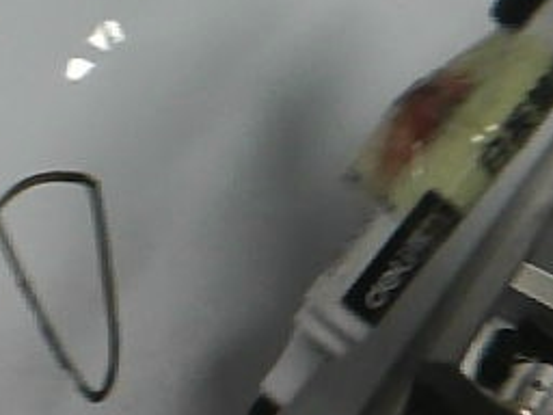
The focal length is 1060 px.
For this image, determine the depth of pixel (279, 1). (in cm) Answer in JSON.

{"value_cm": 31.5}

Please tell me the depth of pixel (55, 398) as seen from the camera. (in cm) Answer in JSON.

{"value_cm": 23.4}

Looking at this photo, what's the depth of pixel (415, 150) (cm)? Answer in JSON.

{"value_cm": 22.6}

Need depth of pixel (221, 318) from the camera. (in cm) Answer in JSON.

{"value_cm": 27.6}

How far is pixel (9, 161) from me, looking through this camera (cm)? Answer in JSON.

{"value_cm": 23.5}

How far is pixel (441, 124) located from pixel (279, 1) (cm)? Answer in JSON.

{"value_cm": 10.6}

